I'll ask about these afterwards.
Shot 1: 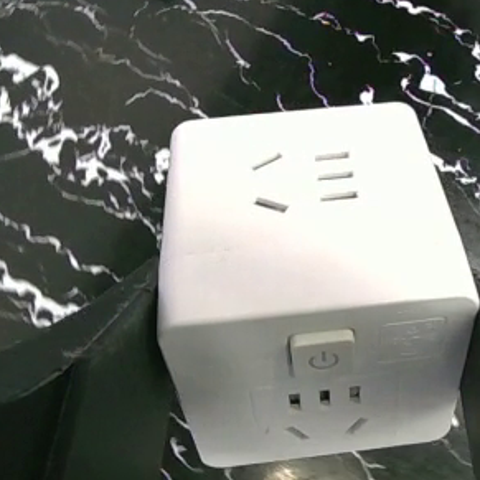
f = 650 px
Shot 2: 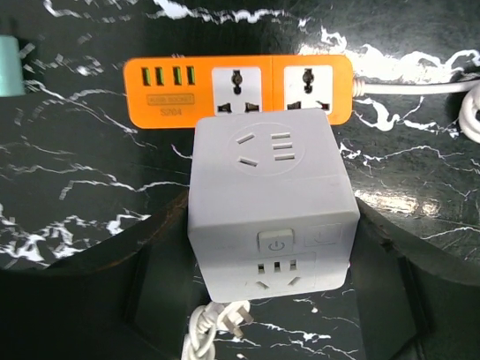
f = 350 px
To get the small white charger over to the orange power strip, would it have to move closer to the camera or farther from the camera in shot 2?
farther

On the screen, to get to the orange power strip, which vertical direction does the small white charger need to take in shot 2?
up

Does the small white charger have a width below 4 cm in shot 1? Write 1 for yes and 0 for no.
0

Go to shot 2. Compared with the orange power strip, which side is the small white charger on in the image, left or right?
right

